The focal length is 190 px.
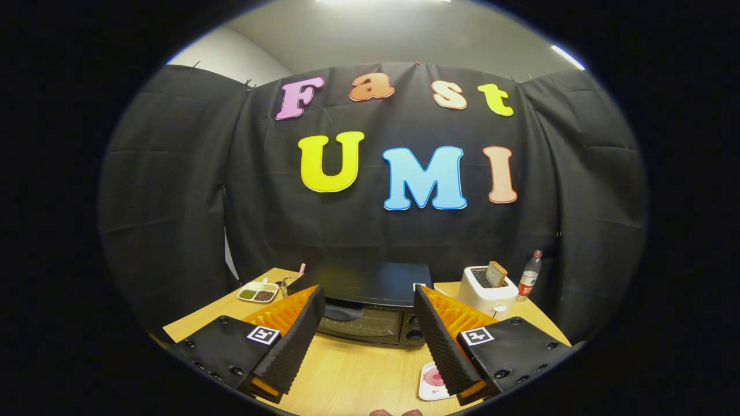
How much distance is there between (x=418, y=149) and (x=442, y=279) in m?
0.679

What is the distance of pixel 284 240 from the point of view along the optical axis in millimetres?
845

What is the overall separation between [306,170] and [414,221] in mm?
553

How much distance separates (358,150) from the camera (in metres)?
0.778

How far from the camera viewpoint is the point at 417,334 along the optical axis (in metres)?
0.305

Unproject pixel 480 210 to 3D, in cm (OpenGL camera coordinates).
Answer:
(46.3, -0.1, -72.5)

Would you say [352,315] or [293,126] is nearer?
[352,315]

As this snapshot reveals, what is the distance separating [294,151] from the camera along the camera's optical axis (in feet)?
2.649

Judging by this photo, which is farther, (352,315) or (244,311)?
(244,311)

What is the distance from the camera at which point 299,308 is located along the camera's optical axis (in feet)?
0.321

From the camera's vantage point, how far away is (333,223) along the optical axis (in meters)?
0.814

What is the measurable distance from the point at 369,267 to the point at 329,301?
0.697 feet

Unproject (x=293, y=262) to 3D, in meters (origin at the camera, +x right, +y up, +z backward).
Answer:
(-0.414, -0.305, -0.851)

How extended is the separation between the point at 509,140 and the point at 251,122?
56.05 inches

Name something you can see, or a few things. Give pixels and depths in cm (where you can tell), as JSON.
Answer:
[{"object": "tabletop", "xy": [358, 375]}, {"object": "white pop-up toaster", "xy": [484, 293], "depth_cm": 35.2}, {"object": "toaster oven", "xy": [370, 307], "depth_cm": 32.1}, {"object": "clear plastic bottle", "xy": [529, 276]}, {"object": "white divided dish", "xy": [258, 291], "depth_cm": 55.7}]

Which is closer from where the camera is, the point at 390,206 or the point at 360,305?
the point at 360,305

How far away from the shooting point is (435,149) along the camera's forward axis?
2.404 ft

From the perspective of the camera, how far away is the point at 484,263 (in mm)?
739
